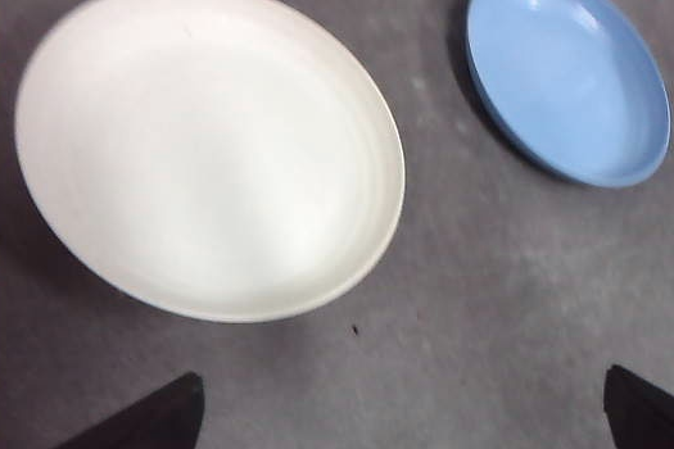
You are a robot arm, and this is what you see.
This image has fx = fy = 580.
[request] Ignoring left-right and up-down, how far ahead of the fingers along the gripper's pointing direction is the white plate near (209, 149)?
[reply] 8.9 inches
[request] how much do i slide the jaws over and up or down so they're lined up on the white plate near (209, 149)
[reply] 4.5 inches to the left; 0.2 inches up
[request] fingertips to the blue plate near (566, 75), forward component along the tool axis only?
[reply] 16.2 inches
[request] Determine if the blue plate near (566, 75) is positioned left of the end effector. Return a boolean.
[reply] False
[request] in gripper frame, up/down to the blue plate near (566, 75)?
[reply] 1.3 inches up
